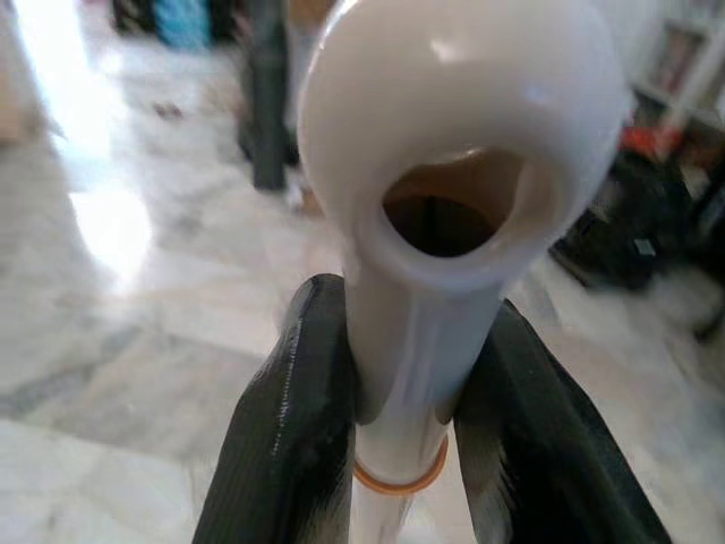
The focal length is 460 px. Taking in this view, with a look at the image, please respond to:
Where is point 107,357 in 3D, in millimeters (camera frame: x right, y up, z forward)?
(-597, -200, 1052)

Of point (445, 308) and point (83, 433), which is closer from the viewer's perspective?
point (445, 308)

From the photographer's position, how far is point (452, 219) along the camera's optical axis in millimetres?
63

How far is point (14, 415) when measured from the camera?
3.019 feet

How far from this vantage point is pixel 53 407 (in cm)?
94.2

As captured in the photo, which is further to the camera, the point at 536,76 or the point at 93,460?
the point at 93,460

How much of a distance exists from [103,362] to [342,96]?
3.834 ft

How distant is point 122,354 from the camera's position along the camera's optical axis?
41.88 inches

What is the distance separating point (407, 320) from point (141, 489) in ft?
3.235

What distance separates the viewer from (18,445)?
2.890 ft

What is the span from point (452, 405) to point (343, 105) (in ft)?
0.168

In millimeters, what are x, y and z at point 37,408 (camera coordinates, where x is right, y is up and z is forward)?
(-671, -282, 936)

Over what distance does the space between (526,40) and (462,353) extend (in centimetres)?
4.1

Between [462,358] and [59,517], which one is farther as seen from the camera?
[59,517]

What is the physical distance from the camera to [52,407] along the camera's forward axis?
37.08 inches

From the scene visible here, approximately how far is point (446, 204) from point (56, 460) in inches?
42.15

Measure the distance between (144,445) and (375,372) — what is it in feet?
3.297

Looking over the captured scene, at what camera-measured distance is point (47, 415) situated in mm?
928

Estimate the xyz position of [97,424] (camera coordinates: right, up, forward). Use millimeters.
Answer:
(-545, -311, 928)

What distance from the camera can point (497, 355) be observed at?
0.233ft

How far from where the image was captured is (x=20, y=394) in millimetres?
952
